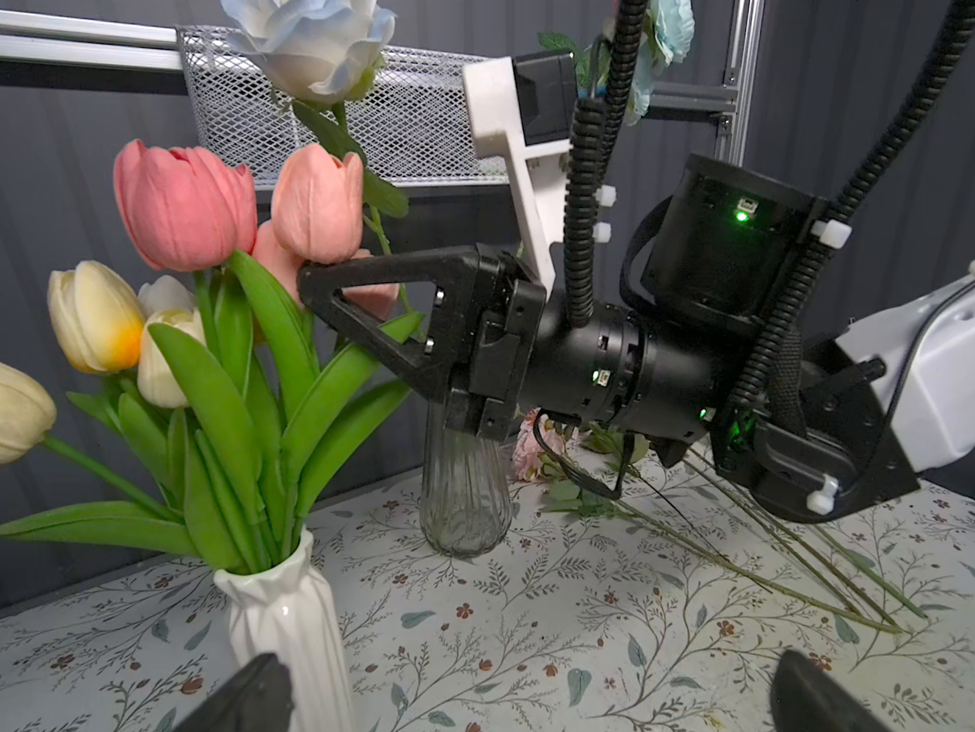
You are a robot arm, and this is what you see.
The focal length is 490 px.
Q: my fingertips and the white vase at (283, 621): how far apart?
A: 67.1 centimeters B: 23.5 centimeters C: 39.7 centimeters
A: B
Q: For the pink tulip at (185, 201), what's the left/right correction for the gripper?
A: right: 13.4 centimeters B: left: 13.4 centimeters
A: B
